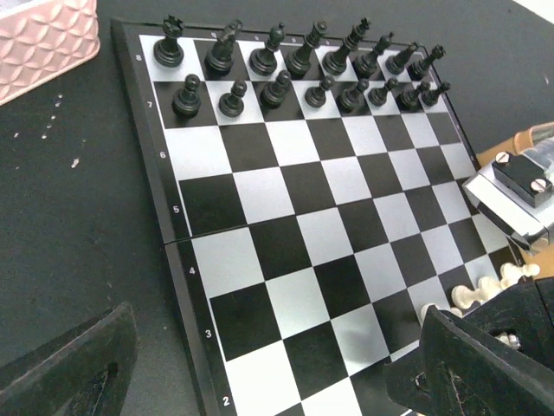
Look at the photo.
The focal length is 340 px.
Operator: Camera distance of point (318,128)? Round it.
Robot: Looks like 9 inches.
Operator: If I'm looking through this camera, how far away is point (169,351)? Round it.
Robot: The camera is 7 inches from point (169,351).
Operator: Which is farther away in this picture, point (323,212) or point (522,305)?
Robot: Point (323,212).
Operator: Please report the distance between the lens and point (334,215). Round it.
Robot: About 8 inches from the camera.
Operator: What's the camera's distance to point (124,252)? Round it.
Robot: The depth is 7 inches.
Operator: If I'm looking through this camera, how far away is point (225,206)? Round it.
Robot: Maybe 7 inches.
